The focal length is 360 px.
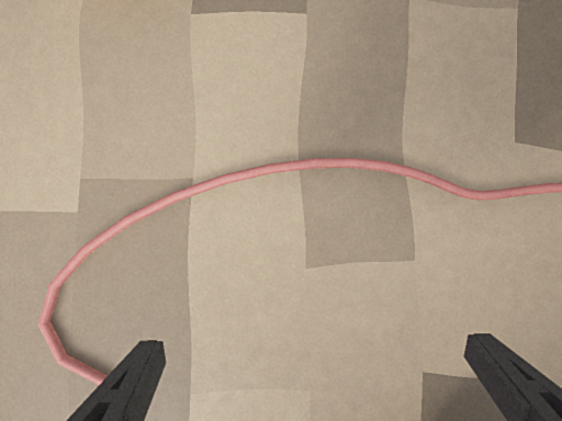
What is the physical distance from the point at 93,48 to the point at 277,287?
0.148m

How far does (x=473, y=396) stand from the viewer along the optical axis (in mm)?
175

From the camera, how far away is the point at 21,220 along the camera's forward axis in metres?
0.172

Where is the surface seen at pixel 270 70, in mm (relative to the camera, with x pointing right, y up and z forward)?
(-5, 70, 181)

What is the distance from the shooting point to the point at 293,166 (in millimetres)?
174

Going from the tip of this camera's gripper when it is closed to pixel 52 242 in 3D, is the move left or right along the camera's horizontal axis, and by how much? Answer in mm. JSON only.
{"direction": "left", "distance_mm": 118}

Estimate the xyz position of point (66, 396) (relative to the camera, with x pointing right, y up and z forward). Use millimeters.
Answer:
(-99, -86, 168)

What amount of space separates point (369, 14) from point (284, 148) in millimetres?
82

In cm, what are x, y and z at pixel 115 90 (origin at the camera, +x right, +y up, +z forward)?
(-8.1, 5.9, 17.8)

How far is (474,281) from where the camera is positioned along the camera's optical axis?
17.8 cm

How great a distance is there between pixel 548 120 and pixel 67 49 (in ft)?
0.797

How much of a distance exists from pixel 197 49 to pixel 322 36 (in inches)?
2.48

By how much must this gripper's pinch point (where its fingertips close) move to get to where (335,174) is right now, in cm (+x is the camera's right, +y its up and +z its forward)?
(1.7, 5.6, 7.9)

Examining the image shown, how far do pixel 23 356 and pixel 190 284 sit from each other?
83 millimetres

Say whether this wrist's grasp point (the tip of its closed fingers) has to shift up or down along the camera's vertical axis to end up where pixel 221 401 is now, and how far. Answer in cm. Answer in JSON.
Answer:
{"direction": "down", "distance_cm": 5.2}

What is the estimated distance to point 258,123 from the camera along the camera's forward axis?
0.589 feet

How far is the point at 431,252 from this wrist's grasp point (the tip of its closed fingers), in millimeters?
103

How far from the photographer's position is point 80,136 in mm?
176

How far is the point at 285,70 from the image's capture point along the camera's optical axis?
0.182m

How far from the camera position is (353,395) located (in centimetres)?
17.3

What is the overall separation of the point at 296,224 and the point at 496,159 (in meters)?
0.106

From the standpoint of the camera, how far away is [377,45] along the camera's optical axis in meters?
0.184
